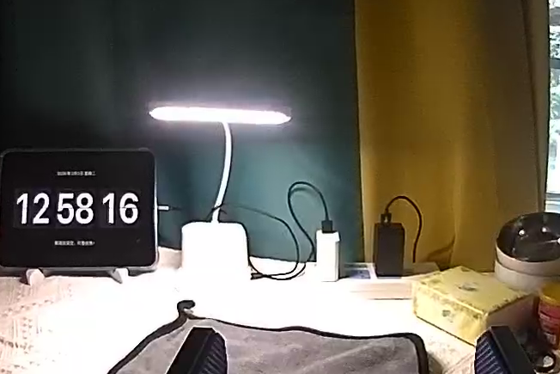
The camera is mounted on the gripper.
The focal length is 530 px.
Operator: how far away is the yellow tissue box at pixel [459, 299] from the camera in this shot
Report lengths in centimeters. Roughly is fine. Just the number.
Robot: 58
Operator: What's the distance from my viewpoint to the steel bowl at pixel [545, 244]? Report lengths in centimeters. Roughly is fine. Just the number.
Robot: 65
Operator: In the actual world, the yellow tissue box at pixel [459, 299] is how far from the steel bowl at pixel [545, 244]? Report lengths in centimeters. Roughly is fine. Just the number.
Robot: 15
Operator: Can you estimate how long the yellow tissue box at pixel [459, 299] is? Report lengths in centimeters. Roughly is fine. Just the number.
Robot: 13
